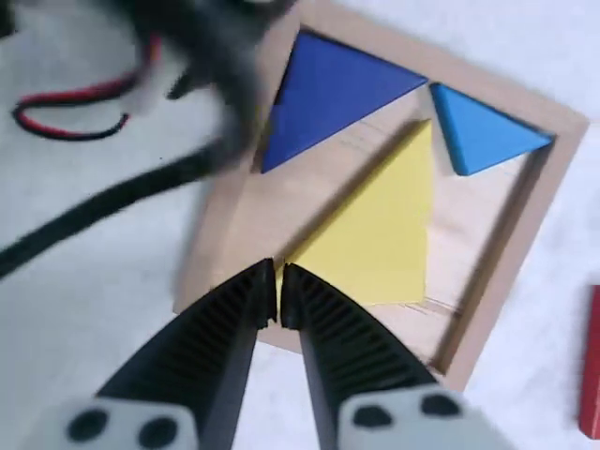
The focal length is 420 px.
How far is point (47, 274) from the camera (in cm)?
16.5
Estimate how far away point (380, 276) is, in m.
0.175
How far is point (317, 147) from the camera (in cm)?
16.8
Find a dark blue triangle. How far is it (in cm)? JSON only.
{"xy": [327, 90], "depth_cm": 16.2}
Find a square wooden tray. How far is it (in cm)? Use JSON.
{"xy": [549, 187], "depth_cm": 16.9}
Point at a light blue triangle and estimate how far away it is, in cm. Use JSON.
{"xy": [484, 135], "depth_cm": 16.5}
